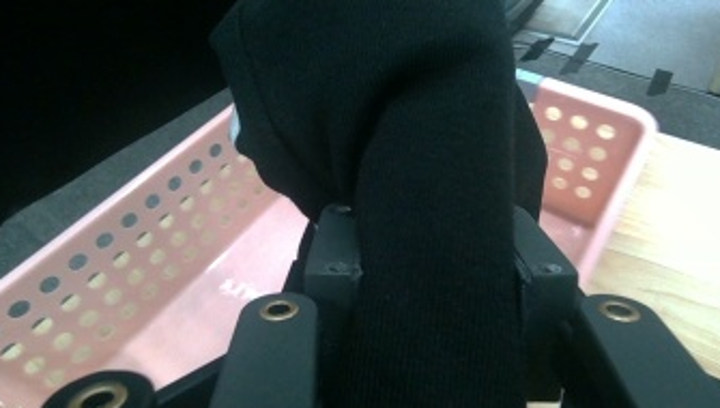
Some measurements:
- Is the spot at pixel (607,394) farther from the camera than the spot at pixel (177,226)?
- No.
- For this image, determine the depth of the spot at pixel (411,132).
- Approximately 82 mm.
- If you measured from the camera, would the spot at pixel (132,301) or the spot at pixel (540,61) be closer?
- The spot at pixel (132,301).
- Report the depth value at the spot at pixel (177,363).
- Approximately 262 mm.
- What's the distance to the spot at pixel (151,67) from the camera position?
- Approximately 1196 mm.
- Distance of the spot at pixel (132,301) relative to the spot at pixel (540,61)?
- Approximately 1506 mm.
